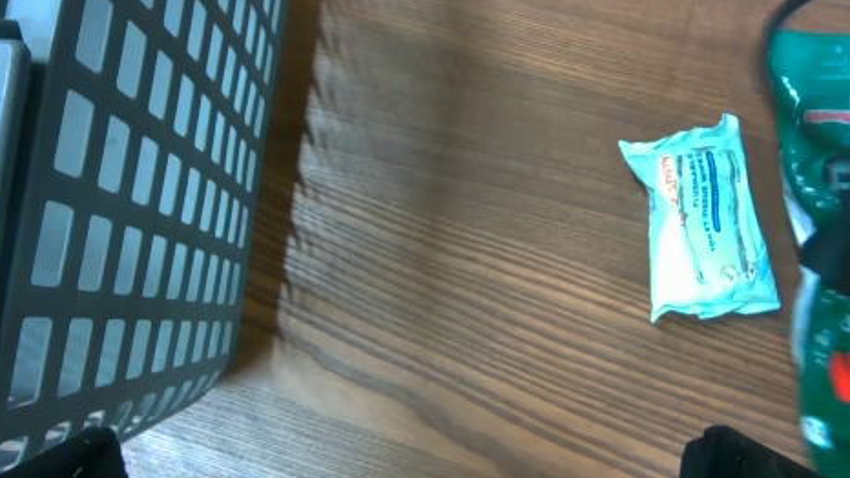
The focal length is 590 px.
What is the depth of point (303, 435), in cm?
40.3
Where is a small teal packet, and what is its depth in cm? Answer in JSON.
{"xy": [710, 254], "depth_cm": 35.6}
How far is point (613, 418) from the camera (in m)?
0.382
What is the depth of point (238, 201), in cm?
36.2
